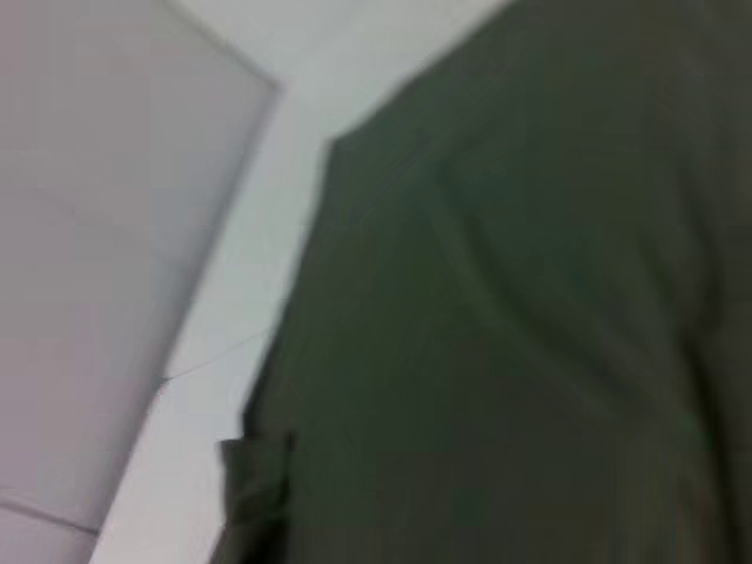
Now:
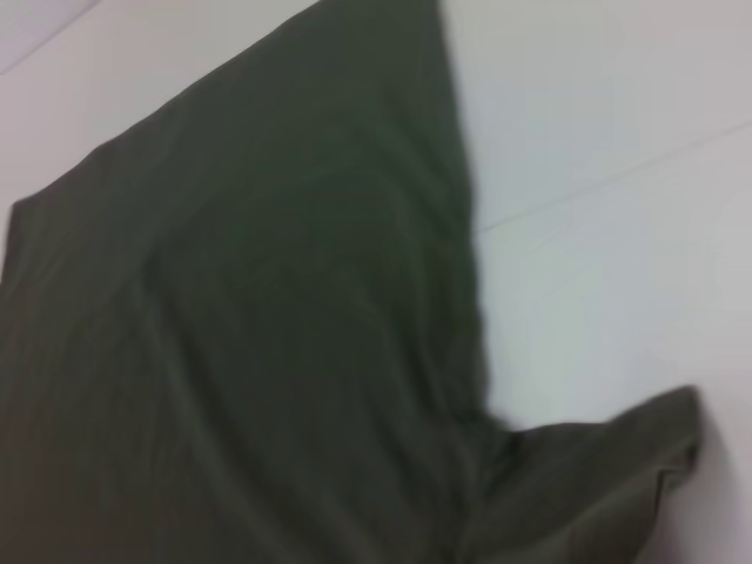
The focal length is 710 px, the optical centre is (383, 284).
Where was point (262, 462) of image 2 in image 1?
[530, 300]
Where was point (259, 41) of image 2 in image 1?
out of view
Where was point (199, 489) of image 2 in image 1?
[474, 329]
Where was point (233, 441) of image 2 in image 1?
[503, 288]
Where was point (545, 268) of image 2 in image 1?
out of view
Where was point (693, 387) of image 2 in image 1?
out of view
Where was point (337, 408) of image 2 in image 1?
[601, 247]
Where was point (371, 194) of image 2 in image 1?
[639, 63]
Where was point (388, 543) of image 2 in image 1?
[650, 346]
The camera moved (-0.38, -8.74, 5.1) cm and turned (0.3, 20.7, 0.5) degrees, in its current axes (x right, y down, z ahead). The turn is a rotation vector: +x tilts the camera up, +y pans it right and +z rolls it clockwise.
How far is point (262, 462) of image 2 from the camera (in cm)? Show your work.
Match in image 1: (530, 300)
Lens distortion: small
With the camera's turn undone = (530, 300) rotated by (-0.3, -20.7, -0.5) degrees = (271, 303)
Disparity in y = 303 - 462 = -159 px
Pixels from centre = 303 - 284 = 19 px
Depth = (focal length * move down - pixels from centre * move ahead) / disparity = (710 * (-8.74) - 19 * 5.1) / (-159) = (-6205.4 - 96.9) / (-159) = -6302.3 / (-159) = 39.6 cm
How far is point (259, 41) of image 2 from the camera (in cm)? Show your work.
Match in image 1: out of view, so can't triangulate
Depth by eye ~ 64.4 cm
